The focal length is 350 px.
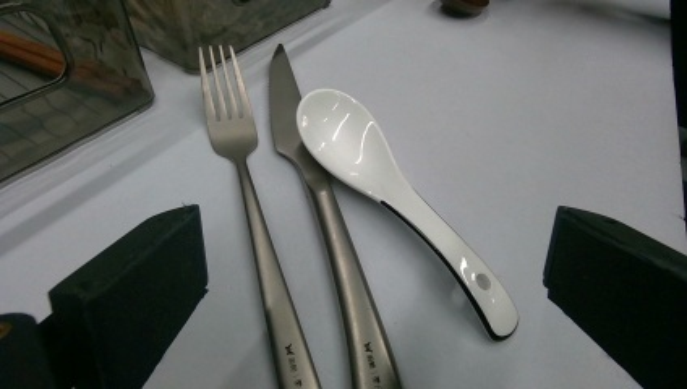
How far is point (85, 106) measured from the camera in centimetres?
16.0

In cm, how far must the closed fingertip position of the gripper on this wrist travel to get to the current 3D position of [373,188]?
4.2

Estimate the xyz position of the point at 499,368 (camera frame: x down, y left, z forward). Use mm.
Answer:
(62, -56, 125)

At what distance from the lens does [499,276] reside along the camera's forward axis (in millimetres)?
149

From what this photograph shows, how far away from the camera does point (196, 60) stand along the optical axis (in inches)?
8.15

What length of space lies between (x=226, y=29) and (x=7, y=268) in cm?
15.9

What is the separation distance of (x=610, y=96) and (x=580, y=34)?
98 mm

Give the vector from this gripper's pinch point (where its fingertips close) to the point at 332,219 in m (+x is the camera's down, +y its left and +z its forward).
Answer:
(0.003, 0.014, 0.037)

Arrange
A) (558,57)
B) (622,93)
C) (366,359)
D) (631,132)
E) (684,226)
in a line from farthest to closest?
(558,57) > (622,93) > (631,132) > (684,226) > (366,359)

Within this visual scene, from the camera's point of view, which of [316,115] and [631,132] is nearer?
[316,115]

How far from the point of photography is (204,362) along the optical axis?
0.115 metres

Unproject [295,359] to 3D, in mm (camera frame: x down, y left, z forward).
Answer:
(54, 16, 115)

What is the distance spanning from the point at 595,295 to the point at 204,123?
180mm

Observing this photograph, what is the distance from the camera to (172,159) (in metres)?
0.169

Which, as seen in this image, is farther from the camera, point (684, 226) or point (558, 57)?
point (558, 57)

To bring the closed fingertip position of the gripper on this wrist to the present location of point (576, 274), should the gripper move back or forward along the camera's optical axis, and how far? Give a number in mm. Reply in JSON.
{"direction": "back", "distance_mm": 37}

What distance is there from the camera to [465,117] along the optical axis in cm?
21.7

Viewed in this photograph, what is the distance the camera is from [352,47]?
0.255 metres

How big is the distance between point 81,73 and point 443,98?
0.194m

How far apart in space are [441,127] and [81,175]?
0.609 feet

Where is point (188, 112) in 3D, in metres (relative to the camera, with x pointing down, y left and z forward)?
(-0.045, 0.084, 0.191)

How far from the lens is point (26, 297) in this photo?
122mm

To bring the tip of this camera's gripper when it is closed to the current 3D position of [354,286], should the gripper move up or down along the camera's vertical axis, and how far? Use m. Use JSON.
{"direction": "down", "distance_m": 0.027}

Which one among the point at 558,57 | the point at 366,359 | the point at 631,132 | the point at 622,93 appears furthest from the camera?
the point at 558,57

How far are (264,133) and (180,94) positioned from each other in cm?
5.8

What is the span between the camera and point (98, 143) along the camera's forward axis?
0.169 meters
